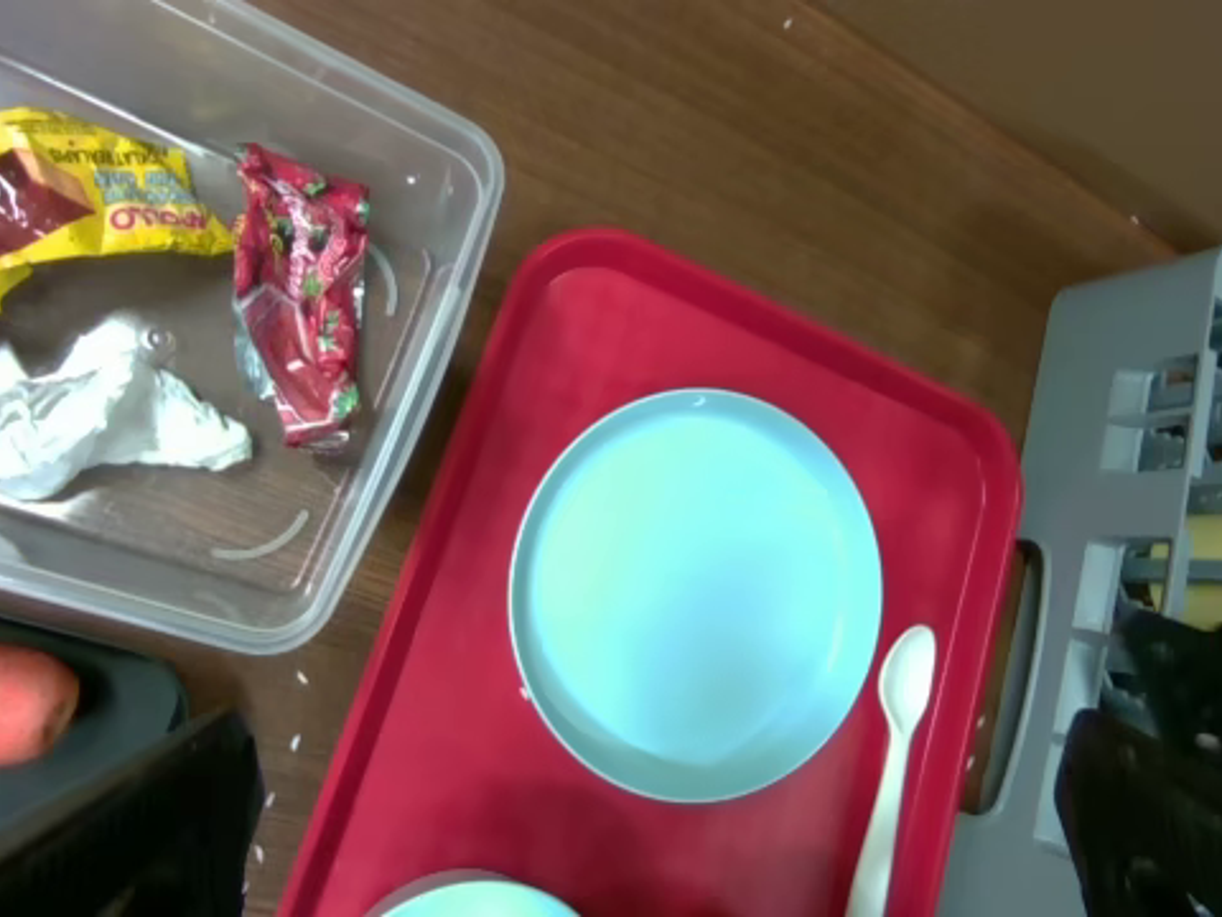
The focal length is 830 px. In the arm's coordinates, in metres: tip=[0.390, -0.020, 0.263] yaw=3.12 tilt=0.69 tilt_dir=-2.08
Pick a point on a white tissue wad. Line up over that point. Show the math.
White tissue wad: at (108, 411)
Spot straight below the gripper: (426, 620)
Offset right in the picture ~ -0.117 m
Offset up in the picture ~ 0.074 m
Picture right, in the arm's axes = (cos(yaw), sin(yaw)) = (cos(3.12), sin(3.12)) = (-1.000, 0.022)
Picture up, in the arm's axes = (-sin(yaw), cos(yaw)) = (-0.022, -1.000)
Move = offset right * picture right + offset up * picture up = -0.117 * (-1.000, 0.022) + 0.074 * (-0.022, -1.000) = (0.115, -0.077) m
New position = tip + move = (0.390, -0.020) + (0.115, -0.077) = (0.505, -0.097) m
Length of the move = sqrt(0.115**2 + (-0.077)**2) = 0.138 m
Already lined up (within 0.02 m)? 0.138 >= 0.02, so no
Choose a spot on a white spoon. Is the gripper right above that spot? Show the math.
White spoon: at (910, 661)
Spot straight below the gripper: (426, 620)
Offset right in the picture ~ 0.239 m
Offset up in the picture ~ -0.022 m
Picture right, in the arm's axes = (cos(yaw), sin(yaw)) = (cos(3.12), sin(3.12)) = (-1.000, 0.022)
Picture up, in the arm's axes = (-sin(yaw), cos(yaw)) = (-0.022, -1.000)
Move = offset right * picture right + offset up * picture up = 0.239 * (-1.000, 0.022) + (-0.022) * (-0.022, -1.000) = (-0.239, 0.027) m
New position = tip + move = (0.390, -0.020) + (-0.239, 0.027) = (0.151, 0.007) m
Length of the move = sqrt((-0.239)**2 + 0.027**2) = 0.241 m
Lined up (within 0.02 m)? 0.241 >= 0.02, so no
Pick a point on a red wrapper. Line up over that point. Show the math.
Red wrapper: at (299, 227)
Spot straight below the gripper: (426, 620)
Offset right in the picture ~ -0.060 m
Offset up in the picture ~ 0.155 m
Picture right, in the arm's axes = (cos(yaw), sin(yaw)) = (cos(3.12), sin(3.12)) = (-1.000, 0.022)
Picture up, in the arm's axes = (-sin(yaw), cos(yaw)) = (-0.022, -1.000)
Move = offset right * picture right + offset up * picture up = -0.060 * (-1.000, 0.022) + 0.155 * (-0.022, -1.000) = (0.057, -0.156) m
New position = tip + move = (0.390, -0.020) + (0.057, -0.156) = (0.447, -0.176) m
Length of the move = sqrt(0.057**2 + (-0.156)**2) = 0.166 m
Already lined up (within 0.02 m)? 0.166 >= 0.02, so no
